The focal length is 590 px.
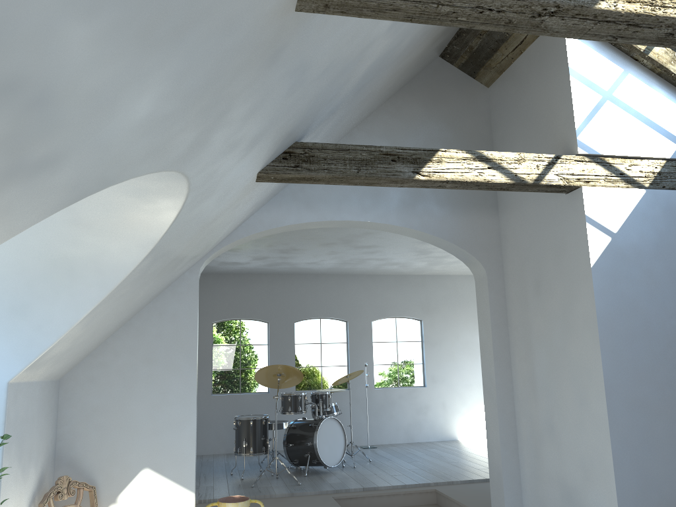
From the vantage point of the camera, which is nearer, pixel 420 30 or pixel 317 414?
pixel 420 30

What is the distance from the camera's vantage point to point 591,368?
13.6 feet

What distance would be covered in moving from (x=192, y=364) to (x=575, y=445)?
299 cm

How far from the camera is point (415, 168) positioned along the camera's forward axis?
4036 millimetres

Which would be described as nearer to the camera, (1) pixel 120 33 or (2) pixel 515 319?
(1) pixel 120 33

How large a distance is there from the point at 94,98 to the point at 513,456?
470cm

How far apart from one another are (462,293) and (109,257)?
8.37m

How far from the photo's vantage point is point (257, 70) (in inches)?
89.6

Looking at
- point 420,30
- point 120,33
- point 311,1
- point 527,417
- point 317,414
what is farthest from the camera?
point 317,414

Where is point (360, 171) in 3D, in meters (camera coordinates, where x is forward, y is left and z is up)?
(3.95, -0.15, 0.55)

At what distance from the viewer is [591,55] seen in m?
4.51

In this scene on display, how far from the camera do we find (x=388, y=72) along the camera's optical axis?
4.40 metres

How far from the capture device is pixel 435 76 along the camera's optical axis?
565cm

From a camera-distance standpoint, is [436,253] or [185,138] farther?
[436,253]

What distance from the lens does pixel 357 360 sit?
10.2 m

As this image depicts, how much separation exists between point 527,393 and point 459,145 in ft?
7.66

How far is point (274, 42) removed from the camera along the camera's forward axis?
2175 mm

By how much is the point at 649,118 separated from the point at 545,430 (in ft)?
8.45

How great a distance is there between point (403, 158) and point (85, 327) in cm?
235

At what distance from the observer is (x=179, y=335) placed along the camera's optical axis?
15.5 feet

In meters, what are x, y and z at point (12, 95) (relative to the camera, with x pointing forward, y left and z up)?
(1.28, 0.71, 0.34)

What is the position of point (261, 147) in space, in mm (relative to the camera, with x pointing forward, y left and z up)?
(3330, 434, 603)

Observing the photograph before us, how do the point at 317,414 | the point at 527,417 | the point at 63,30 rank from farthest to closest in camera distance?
the point at 317,414
the point at 527,417
the point at 63,30
